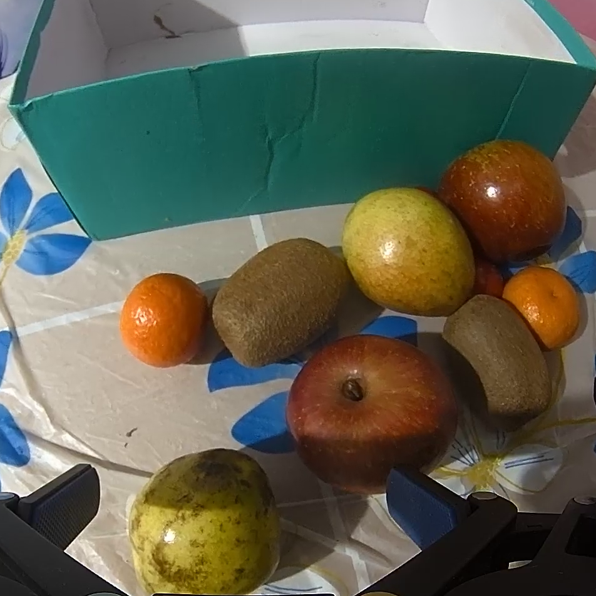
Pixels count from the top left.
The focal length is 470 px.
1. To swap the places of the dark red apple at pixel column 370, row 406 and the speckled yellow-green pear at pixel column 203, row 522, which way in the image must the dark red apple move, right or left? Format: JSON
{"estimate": "left"}
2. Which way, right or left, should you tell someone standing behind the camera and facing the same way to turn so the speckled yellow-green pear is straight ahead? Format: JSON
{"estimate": "left"}
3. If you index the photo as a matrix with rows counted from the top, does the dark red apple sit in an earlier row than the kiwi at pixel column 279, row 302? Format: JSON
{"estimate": "no"}
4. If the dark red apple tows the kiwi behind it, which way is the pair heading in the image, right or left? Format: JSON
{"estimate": "right"}
